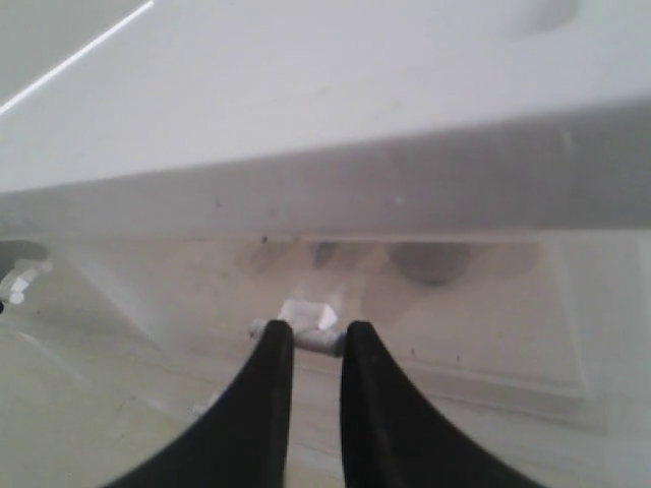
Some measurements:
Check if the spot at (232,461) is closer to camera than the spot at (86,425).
yep

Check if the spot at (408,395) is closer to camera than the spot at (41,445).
yep

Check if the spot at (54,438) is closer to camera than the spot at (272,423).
nope

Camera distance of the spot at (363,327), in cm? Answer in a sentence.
The depth at the spot at (363,327) is 11.3cm.

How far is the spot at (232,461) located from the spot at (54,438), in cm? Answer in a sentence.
The distance of the spot at (232,461) from the spot at (54,438) is about 46.2cm.

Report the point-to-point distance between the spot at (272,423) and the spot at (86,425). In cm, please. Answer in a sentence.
The segment joining the spot at (272,423) and the spot at (86,425) has a length of 42.9cm.

